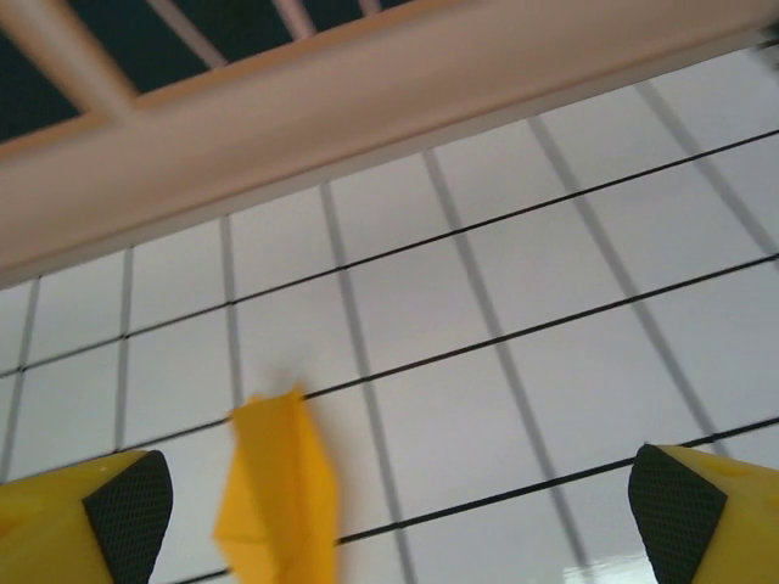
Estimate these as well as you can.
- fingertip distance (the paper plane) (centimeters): 25.0
